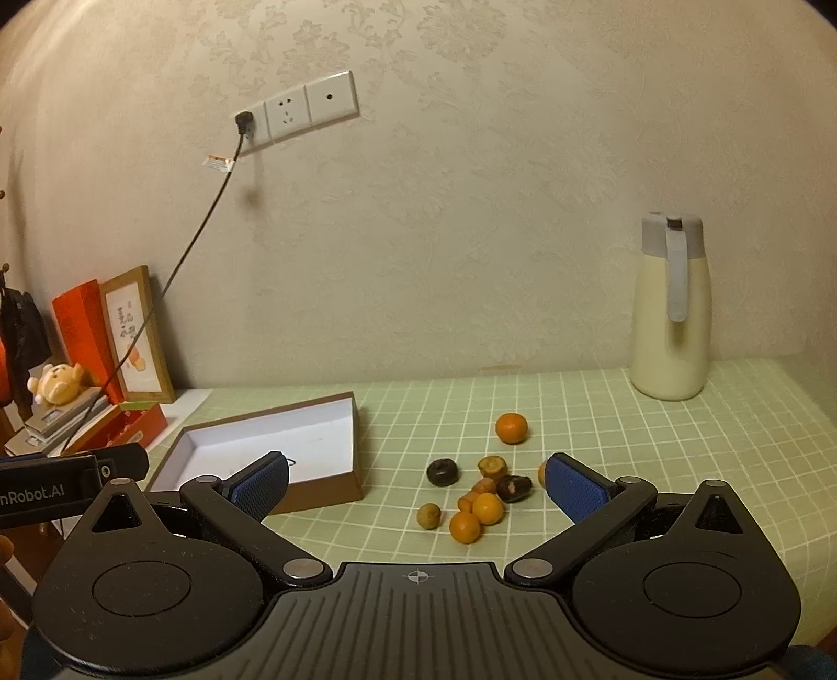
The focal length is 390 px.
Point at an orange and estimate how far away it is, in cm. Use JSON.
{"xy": [511, 428], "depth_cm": 49.3}
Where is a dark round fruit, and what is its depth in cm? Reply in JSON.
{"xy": [442, 472], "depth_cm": 45.4}
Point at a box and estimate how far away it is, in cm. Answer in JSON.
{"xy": [319, 489], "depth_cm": 44.3}
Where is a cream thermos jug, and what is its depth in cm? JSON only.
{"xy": [671, 309], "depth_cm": 41.5}
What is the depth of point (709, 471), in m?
0.362
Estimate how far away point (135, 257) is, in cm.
78.3
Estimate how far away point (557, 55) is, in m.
0.448
